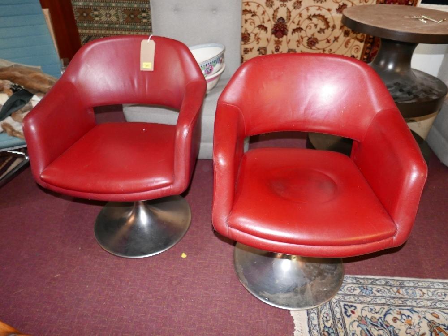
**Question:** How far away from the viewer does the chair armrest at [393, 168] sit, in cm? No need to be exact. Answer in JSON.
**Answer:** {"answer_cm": 136}

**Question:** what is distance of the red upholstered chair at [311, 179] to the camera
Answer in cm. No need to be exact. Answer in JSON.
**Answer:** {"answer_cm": 152}

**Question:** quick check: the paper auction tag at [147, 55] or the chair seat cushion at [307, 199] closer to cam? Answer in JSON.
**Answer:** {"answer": "chair seat cushion"}

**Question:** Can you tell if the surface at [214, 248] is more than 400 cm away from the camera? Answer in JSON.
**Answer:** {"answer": false}

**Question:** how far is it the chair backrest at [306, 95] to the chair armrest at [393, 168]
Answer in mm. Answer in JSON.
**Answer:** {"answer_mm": 375}

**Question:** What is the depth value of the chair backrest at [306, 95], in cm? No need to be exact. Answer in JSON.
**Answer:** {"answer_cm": 156}

